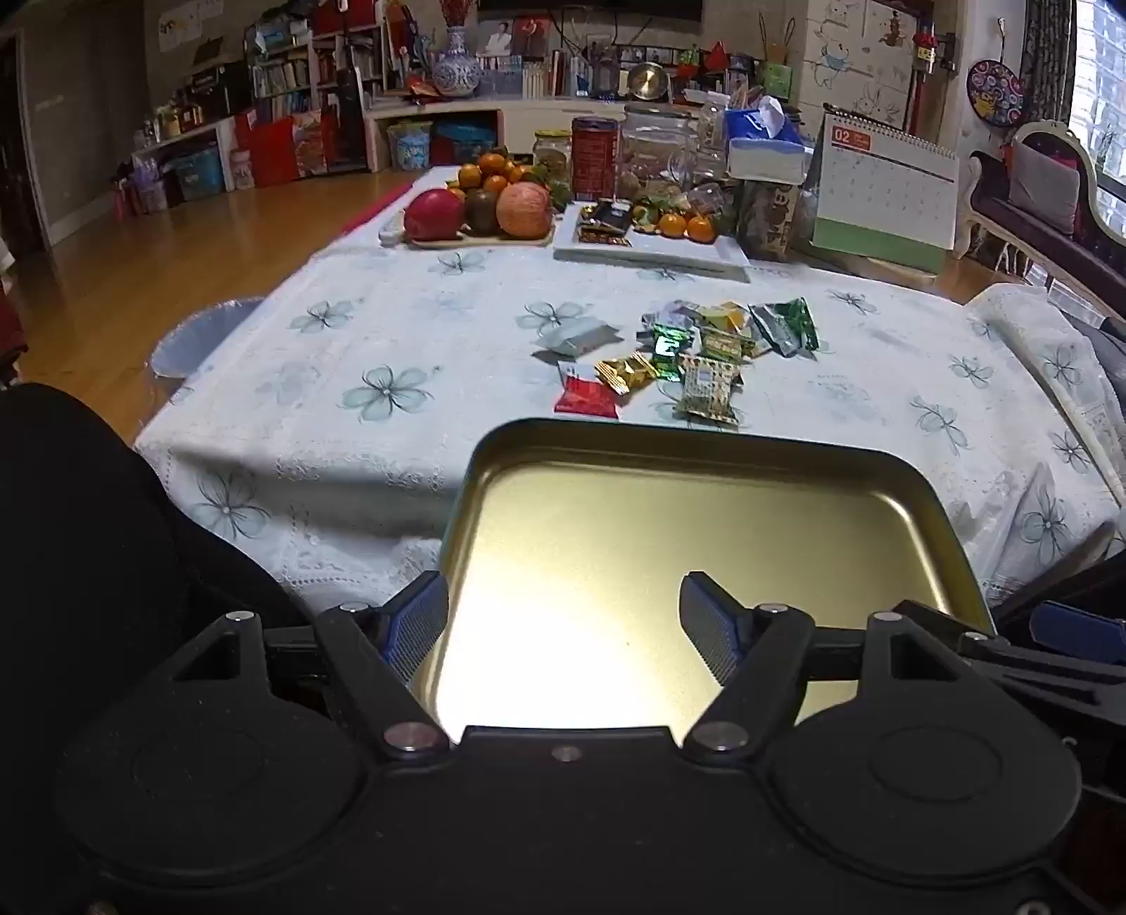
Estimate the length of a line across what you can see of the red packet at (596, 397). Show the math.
True span ~ 4.2 cm
Edge pixels: (562, 394), (616, 399)
Apparent span = sqrt((616 - 562)**2 + (399 - 394)**2) = 54 px
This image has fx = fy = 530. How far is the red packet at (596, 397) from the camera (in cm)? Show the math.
Depth = focal length * true span / apparent span = 530 * 4.2 / 54 = 41.2 cm
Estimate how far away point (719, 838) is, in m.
0.043
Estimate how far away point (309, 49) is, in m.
2.076
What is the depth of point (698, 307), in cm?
51.9
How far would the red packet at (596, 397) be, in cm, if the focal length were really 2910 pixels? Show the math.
Depth = focal length * true span / apparent span = 2910 * 4.2 / 54 = 226.3 cm
